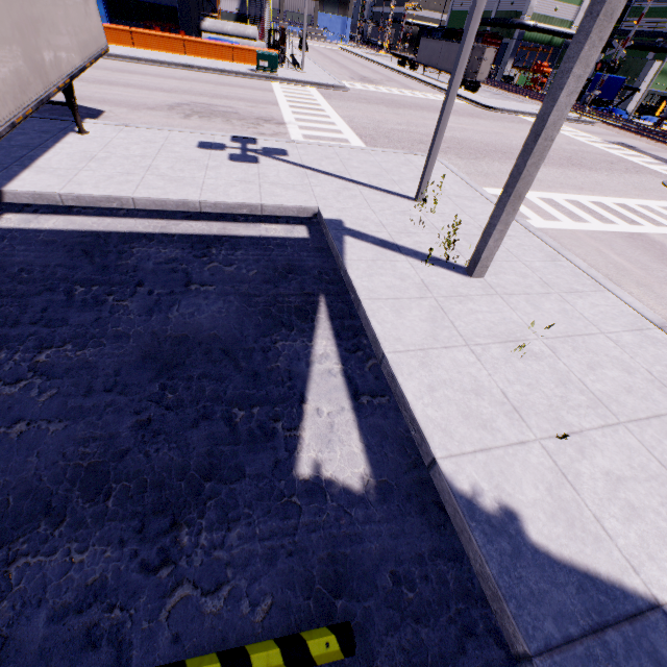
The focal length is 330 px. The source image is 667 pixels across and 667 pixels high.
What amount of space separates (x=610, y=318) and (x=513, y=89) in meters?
48.4

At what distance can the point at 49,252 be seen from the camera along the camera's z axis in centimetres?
588

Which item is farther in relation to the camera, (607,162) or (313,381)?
(607,162)

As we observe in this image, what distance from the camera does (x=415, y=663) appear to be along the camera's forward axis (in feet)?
9.64

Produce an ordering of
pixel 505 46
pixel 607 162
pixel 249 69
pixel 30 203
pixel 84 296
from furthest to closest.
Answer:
pixel 505 46
pixel 249 69
pixel 607 162
pixel 30 203
pixel 84 296

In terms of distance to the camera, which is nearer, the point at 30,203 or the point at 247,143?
the point at 30,203

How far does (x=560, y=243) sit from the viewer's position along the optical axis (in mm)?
8430

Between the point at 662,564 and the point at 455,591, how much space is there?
1771 millimetres

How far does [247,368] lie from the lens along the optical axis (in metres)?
4.81

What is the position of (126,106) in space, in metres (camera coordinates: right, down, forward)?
(-7.75, -8.50, 12.50)

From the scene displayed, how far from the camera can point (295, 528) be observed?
3.51 metres

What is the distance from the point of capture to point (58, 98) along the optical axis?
12.1 metres

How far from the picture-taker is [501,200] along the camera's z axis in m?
5.21

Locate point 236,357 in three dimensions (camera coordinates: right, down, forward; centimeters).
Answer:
(-143, 36, 491)

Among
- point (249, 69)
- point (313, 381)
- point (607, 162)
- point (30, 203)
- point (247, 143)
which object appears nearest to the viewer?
point (313, 381)

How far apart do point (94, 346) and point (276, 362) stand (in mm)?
2543

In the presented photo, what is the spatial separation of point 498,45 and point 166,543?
2643 inches

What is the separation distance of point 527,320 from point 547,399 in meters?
1.63

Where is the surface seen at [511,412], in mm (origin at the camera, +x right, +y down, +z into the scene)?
(2059, 912, 3865)

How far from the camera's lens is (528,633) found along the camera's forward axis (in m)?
2.39

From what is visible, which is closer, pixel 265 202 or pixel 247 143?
pixel 265 202

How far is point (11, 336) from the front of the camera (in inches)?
181

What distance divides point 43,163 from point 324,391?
7990 mm
